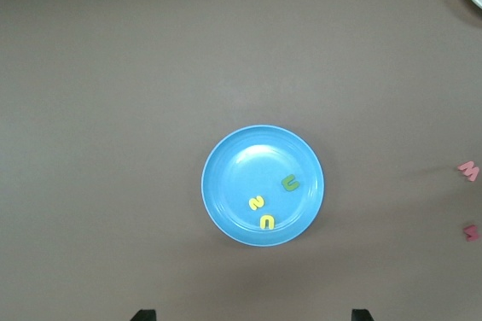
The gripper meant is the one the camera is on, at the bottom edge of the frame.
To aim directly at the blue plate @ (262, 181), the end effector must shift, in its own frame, up.
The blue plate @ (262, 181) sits 39.7 cm from the gripper's fingertips.
